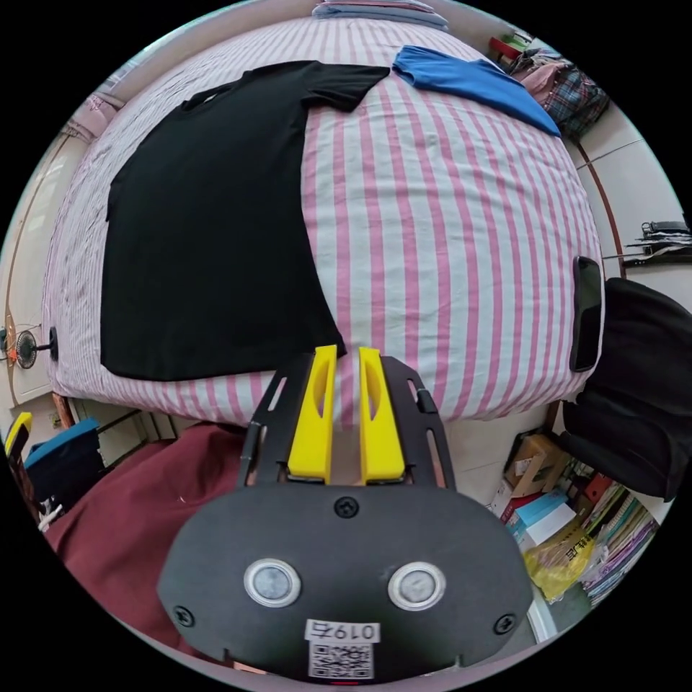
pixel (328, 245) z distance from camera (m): 0.27
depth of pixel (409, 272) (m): 0.27
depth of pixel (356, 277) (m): 0.28
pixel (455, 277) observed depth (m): 0.27
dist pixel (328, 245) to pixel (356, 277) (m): 0.06
